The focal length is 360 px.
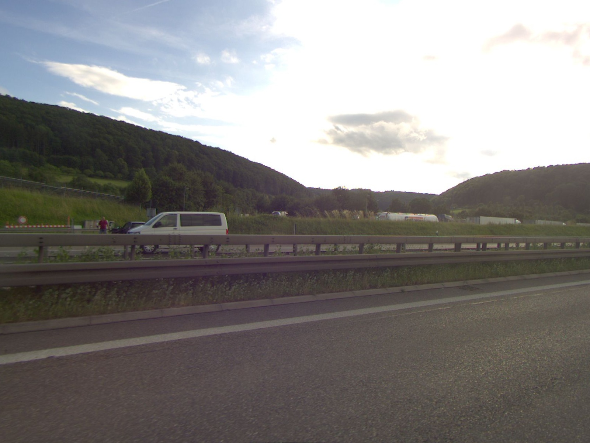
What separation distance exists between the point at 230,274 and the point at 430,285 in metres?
5.00

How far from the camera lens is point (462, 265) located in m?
10.8

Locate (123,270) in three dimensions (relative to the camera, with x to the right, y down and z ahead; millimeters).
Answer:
(-2800, 761, 5902)

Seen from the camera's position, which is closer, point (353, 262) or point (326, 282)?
point (326, 282)

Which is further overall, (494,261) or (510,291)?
(494,261)

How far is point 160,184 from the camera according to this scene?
6510 centimetres

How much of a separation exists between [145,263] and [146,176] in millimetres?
55670

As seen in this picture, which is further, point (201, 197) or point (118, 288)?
point (201, 197)

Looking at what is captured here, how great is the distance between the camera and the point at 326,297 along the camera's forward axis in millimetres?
7308

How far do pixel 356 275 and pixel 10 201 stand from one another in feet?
151

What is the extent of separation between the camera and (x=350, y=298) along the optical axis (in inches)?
289

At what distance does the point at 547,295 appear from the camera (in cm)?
828

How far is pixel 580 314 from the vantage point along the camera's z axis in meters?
6.44

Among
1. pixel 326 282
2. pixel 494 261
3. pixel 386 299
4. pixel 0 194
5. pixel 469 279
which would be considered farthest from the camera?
pixel 0 194

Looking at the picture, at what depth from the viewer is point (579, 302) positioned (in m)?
7.45

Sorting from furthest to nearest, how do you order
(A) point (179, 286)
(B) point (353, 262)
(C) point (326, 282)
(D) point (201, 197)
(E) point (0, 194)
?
1. (D) point (201, 197)
2. (E) point (0, 194)
3. (B) point (353, 262)
4. (C) point (326, 282)
5. (A) point (179, 286)

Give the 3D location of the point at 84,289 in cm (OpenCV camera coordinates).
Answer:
(-337, 104, 576)

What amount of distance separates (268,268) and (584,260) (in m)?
14.3

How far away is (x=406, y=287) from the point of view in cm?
860

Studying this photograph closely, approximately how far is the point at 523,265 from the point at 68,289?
12981mm

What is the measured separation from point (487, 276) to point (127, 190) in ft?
184

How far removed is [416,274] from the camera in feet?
30.9

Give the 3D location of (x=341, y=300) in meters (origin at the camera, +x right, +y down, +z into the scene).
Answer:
(0.89, 1.45, 6.98)
